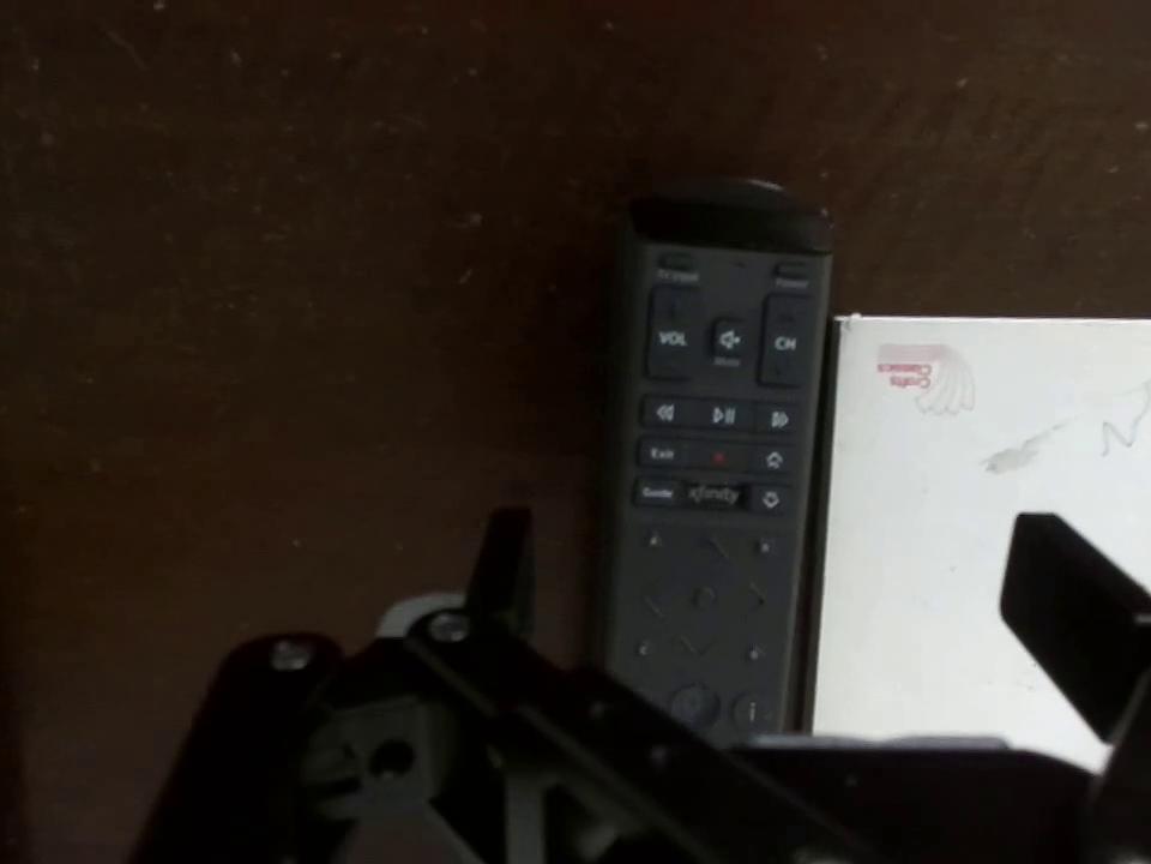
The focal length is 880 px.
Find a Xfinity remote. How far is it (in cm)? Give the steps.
Location: (724, 244)
Edge pixels: (608, 454), (809, 468)
Size in pixels = √((809 − 608)² + (468 − 454)²) = 201 px
Actual size ≈ 4.6 cm
Distance from the camera = focal length × actual size / size in pixels = 880 × 4.6 / 201 = 20.1 cm
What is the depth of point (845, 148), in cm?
22.4
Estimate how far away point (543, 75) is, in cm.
21.7
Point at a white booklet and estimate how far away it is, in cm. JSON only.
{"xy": [1092, 421], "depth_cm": 23.8}
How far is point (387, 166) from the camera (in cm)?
22.0
